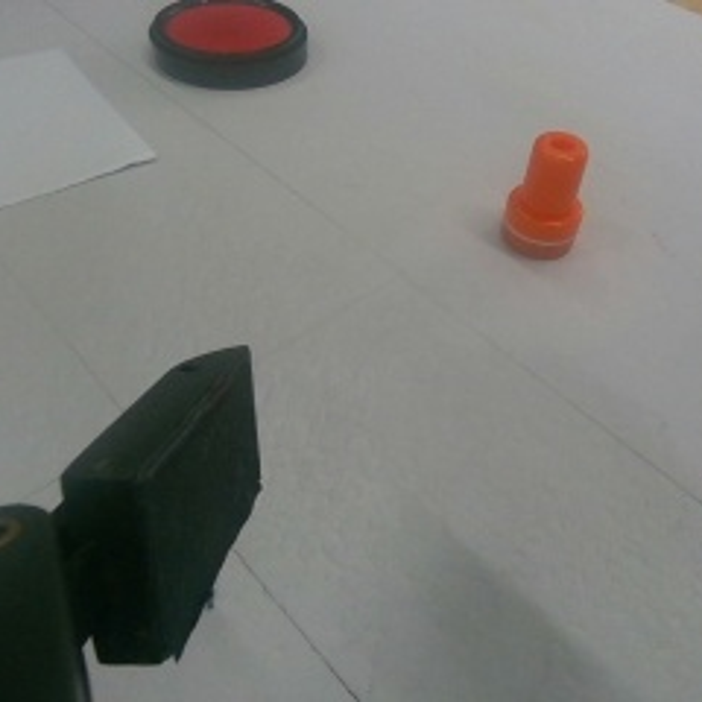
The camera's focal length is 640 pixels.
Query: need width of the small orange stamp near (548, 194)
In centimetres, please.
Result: About 2.3 cm
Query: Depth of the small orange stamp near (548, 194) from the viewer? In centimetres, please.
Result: About 20.5 cm
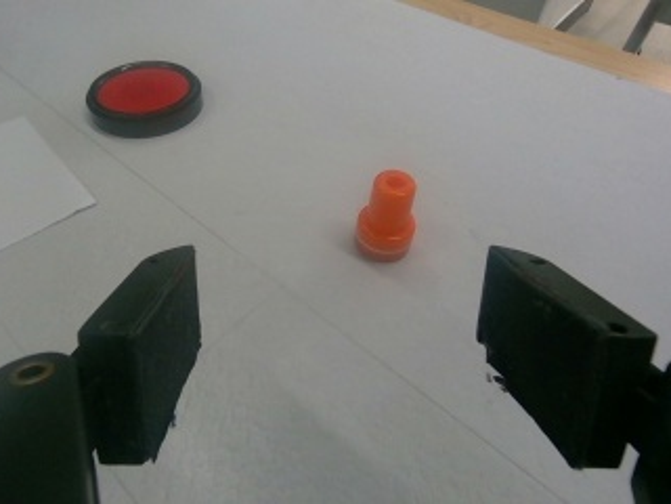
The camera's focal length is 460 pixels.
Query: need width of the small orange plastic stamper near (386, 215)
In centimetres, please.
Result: About 2.4 cm
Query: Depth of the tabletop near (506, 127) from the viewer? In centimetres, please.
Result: About 28.1 cm
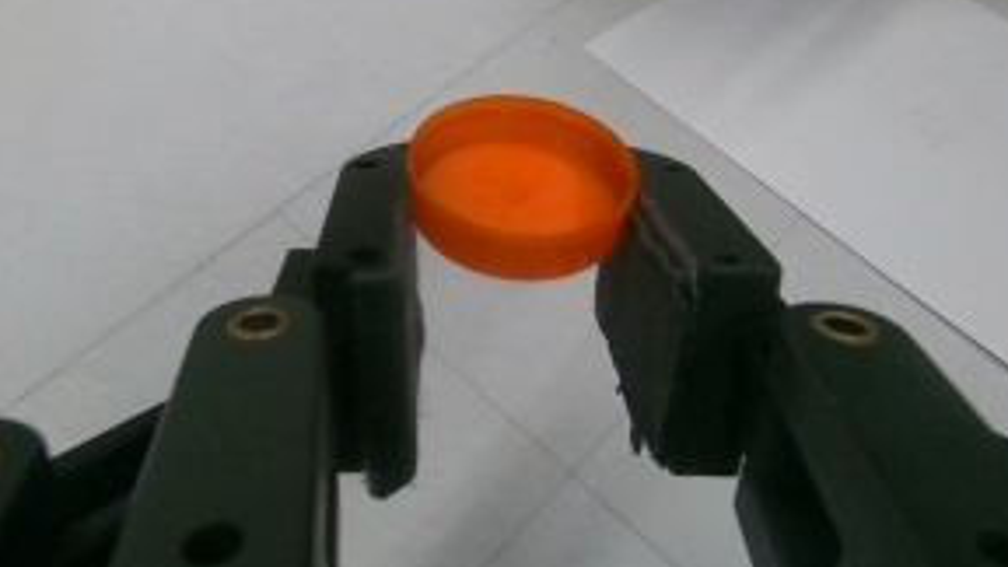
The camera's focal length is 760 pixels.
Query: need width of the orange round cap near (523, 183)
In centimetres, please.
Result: About 3.0 cm
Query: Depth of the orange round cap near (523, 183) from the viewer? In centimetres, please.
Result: About 10.5 cm
